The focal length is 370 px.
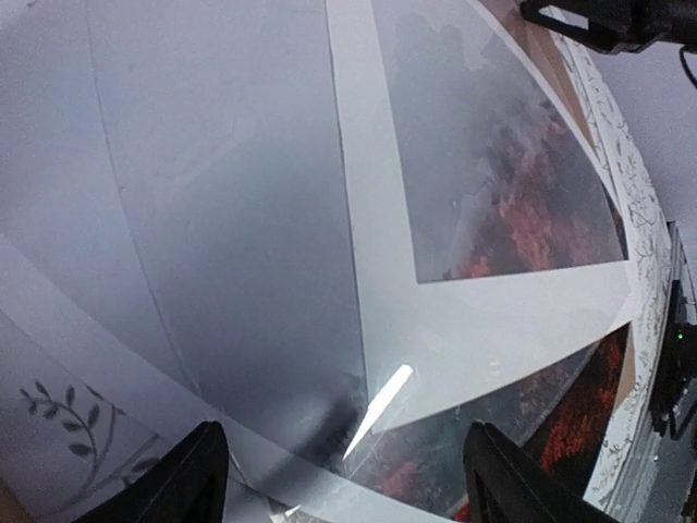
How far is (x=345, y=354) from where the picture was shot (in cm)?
11.7

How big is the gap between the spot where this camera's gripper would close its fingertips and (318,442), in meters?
0.018

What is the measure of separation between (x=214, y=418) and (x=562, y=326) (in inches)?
7.05

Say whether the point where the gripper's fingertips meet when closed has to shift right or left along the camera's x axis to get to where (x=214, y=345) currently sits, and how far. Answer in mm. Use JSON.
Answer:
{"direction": "left", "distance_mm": 37}

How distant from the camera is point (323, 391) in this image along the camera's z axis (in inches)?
4.40

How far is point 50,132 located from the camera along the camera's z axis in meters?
0.083

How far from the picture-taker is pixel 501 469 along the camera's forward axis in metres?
0.069

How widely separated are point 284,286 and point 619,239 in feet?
0.937

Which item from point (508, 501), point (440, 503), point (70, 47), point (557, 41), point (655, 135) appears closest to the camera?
point (508, 501)

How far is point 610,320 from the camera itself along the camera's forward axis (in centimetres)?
21.4

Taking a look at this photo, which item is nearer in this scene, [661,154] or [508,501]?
[508,501]

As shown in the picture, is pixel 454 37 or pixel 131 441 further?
pixel 454 37

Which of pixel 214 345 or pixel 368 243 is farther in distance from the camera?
pixel 368 243

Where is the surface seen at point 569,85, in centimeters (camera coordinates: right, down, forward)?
(19.4, -14.8, 25.8)

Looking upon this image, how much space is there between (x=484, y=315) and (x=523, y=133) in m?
0.114

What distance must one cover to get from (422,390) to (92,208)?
12.5 cm

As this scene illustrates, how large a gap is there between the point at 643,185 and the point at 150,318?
1.559 feet

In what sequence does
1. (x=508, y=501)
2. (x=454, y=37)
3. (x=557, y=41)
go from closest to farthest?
1. (x=508, y=501)
2. (x=454, y=37)
3. (x=557, y=41)

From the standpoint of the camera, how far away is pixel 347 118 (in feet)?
0.436

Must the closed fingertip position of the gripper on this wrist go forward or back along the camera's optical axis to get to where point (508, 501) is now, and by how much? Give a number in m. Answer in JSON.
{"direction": "back", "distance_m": 0.030}

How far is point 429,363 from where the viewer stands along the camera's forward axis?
0.434ft

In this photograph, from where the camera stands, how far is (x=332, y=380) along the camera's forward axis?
114 millimetres

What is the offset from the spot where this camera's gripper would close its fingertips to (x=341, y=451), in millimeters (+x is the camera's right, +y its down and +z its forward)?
(-2, 12, 17)

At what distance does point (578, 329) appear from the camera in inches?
7.41

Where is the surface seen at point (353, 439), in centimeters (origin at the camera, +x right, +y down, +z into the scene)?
(0.3, 6.1, 11.3)

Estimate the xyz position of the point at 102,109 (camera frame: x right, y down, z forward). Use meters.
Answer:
(-0.075, -0.045, 0.092)

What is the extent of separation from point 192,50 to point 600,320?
0.885ft
